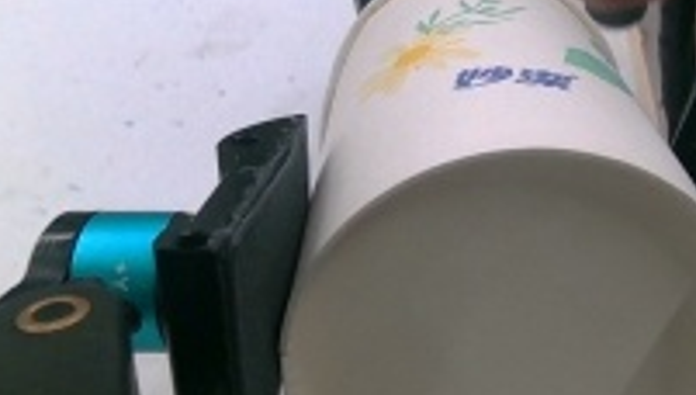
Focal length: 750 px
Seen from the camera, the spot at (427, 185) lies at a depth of 3.0 inches.
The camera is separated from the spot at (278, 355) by 3.5 inches.
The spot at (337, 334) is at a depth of 3.3 inches.
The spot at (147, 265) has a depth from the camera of 3.3 inches.
